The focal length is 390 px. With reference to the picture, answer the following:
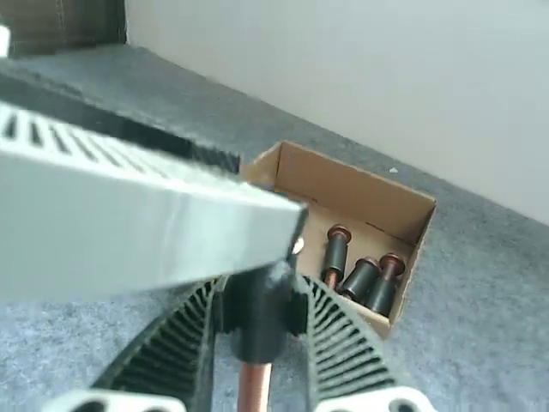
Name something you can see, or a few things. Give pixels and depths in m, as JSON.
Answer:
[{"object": "sleeve", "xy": [254, 332], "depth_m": 0.110}]

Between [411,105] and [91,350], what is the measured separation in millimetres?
402

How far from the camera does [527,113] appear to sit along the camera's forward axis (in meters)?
0.39

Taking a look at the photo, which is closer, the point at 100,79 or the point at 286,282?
the point at 286,282

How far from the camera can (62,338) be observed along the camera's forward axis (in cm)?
23.7

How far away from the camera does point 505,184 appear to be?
0.43 metres

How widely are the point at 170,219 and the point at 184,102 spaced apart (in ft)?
1.73

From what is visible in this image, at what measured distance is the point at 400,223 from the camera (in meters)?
0.35

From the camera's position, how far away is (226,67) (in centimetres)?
59.7

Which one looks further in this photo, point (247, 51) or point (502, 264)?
point (247, 51)

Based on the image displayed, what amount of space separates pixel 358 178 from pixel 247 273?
26.1 centimetres

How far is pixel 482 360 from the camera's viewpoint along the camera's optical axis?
0.27m

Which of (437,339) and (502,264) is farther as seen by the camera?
(502,264)

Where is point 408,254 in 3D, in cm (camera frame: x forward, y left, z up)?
(34.5, -11.0, -4.3)

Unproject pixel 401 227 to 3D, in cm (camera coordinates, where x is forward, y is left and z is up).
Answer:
(35.2, -10.6, -2.0)

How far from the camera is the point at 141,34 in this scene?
0.68 m

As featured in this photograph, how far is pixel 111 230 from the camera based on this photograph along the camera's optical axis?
6.0cm

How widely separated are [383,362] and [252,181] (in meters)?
0.27
